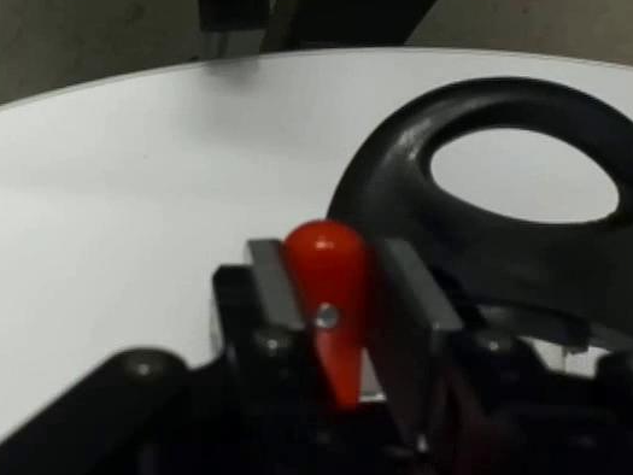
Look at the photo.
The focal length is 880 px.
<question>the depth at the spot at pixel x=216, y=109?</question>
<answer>287mm</answer>
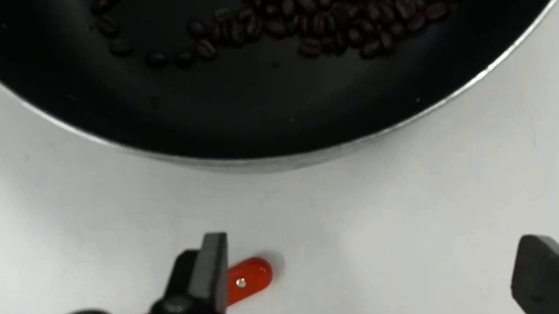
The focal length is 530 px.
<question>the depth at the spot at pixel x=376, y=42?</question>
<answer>284mm</answer>
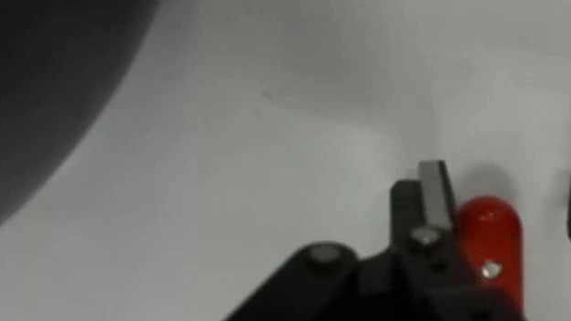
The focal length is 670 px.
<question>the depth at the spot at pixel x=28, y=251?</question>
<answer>193mm</answer>
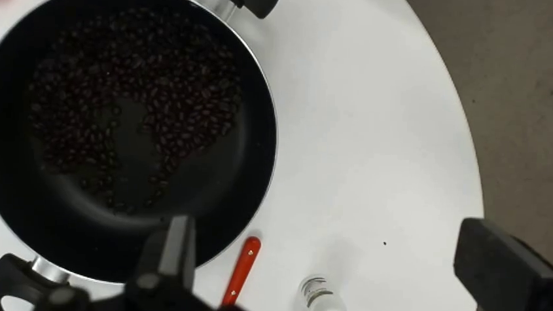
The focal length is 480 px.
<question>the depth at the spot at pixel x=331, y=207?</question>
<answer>527mm</answer>
